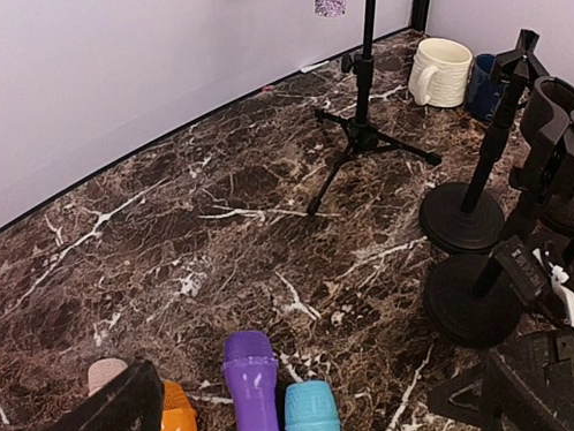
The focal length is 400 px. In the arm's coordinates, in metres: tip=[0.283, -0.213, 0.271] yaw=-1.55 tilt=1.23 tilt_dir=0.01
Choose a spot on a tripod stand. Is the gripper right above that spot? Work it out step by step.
Tripod stand: pixel (363, 72)
Spot straight below the gripper: below the picture
Offset right in the picture ≈ 0.058 m
Offset up in the picture ≈ 0.364 m
Picture right, in the arm's axes = (cos(yaw), sin(yaw)) = (cos(-1.55), sin(-1.55)) = (0.021, -1.000)
Picture up, in the arm's axes = (-sin(yaw), cos(yaw)) = (1.000, 0.021)
Move = offset right · picture right + offset up · picture up = 0.058 · (0.021, -1.000) + 0.364 · (1.000, 0.021) = (0.365, -0.050) m
Target = tip + move = (0.283, -0.213) + (0.365, -0.050) = (0.648, -0.263) m
Length of the move = √(0.365² + (-0.050)²) = 0.368 m
Lined up (within 0.02 m)? 0.368 ≥ 0.02, so no
